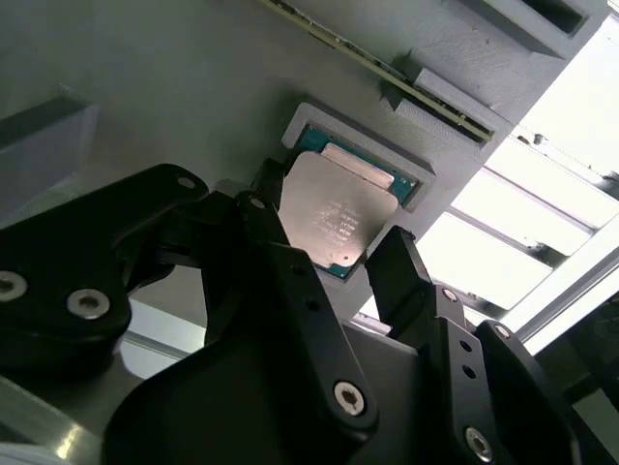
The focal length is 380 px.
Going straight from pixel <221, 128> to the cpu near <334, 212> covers 5.4 cm.
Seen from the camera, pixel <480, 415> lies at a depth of 7.2 cm.
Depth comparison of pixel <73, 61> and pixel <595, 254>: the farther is pixel <595, 254>.
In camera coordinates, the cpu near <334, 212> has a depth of 14.7 cm.
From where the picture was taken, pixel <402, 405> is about 7.5 cm away.
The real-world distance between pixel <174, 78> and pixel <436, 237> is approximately 12.8 cm.
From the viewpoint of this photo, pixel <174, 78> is 13.9 cm away.
